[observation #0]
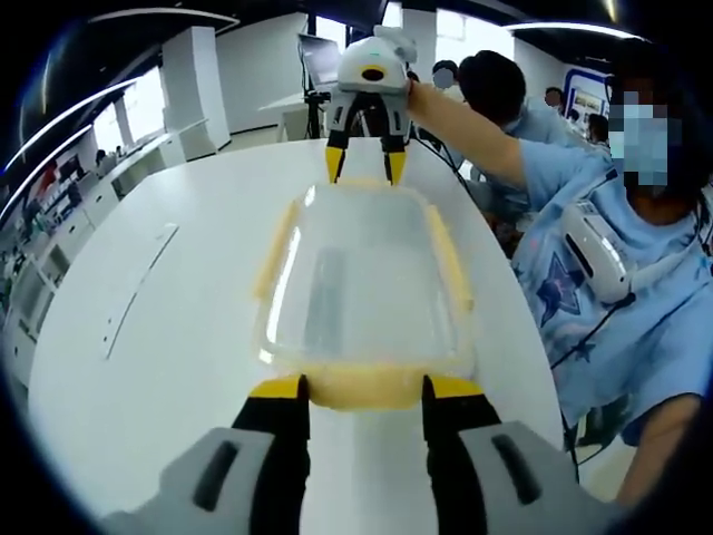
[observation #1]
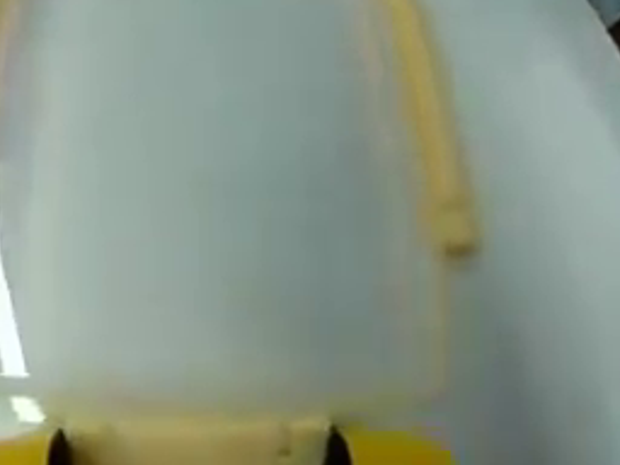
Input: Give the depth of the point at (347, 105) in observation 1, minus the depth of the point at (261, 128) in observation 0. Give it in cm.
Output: -367.8 centimetres
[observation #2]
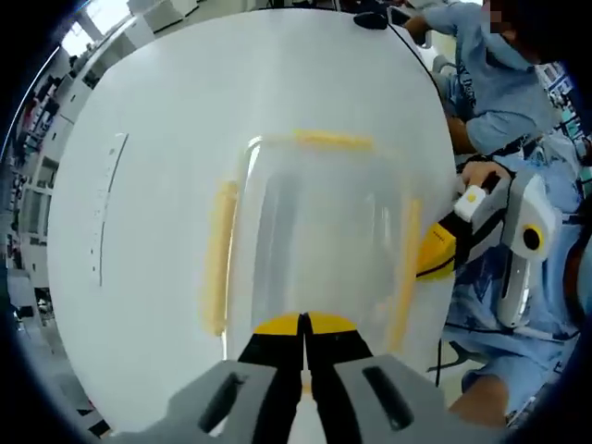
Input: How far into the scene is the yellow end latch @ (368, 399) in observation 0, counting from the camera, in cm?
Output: 10.3 centimetres
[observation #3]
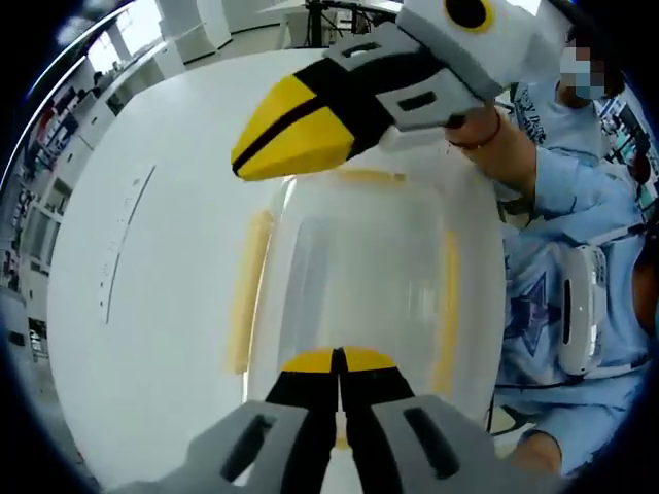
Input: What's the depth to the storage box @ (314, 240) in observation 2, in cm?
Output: 20.2 centimetres
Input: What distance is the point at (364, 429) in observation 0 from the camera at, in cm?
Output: 15.5 centimetres
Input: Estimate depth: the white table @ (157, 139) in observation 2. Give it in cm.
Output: 22.8 centimetres
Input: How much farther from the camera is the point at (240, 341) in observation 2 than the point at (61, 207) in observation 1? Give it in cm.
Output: 5.8 centimetres
